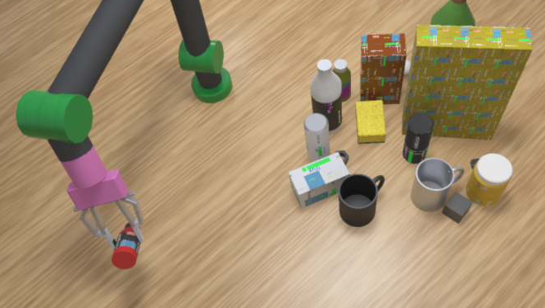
- Give the 3D distance separating the bottle at pixel x=327, y=95 and the box at pixel x=318, y=179. Use millimetres. Format: JSON
- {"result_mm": 182}
- What's the depth to the mug at pixel x=433, y=179? Use millimetres. Format: JSON
- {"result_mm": 1105}
- Along the viewing direction, how far away is the bottle at pixel x=327, y=95? Use millimetres. Format: JSON
- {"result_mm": 1090}
- How far do you reckon the surface at x=322, y=103 is from the surface at x=210, y=242? Use millimetres. Format: JSON
- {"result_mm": 391}
- Please determine whether the surface at x=256, y=94 is closer to the camera than the surface at x=210, y=242. Format: JSON
- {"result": false}
- What's the depth to the box at pixel x=318, y=179? Use millimetres. Format: JSON
- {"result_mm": 1083}
- What's the depth to the surface at x=315, y=147? Use millimetres. Format: JSON
- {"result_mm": 1119}
